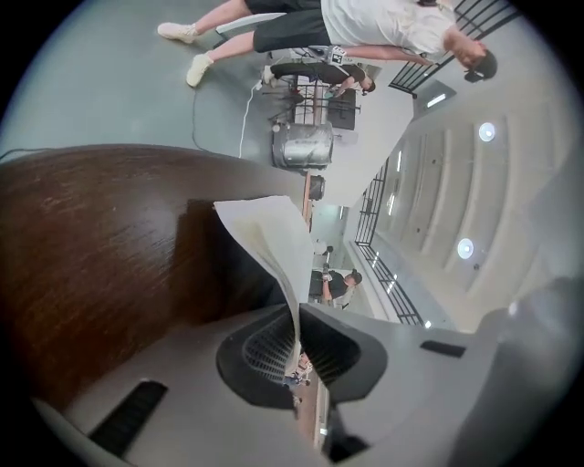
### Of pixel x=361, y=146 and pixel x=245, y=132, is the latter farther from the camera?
No.

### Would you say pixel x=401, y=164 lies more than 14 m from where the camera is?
No.

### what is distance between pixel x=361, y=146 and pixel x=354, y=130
0.5 m.

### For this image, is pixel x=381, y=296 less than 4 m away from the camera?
Yes.

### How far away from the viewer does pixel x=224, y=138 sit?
1.0 m.

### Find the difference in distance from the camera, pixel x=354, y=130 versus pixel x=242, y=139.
1.8 m.

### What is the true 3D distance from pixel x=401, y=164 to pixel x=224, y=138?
9.0 m.

